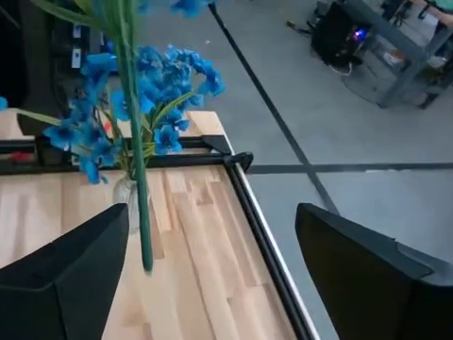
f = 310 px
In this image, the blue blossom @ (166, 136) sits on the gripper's left.
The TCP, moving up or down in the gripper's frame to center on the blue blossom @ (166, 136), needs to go 29mm down.
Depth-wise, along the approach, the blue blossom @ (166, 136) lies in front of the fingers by 219mm.
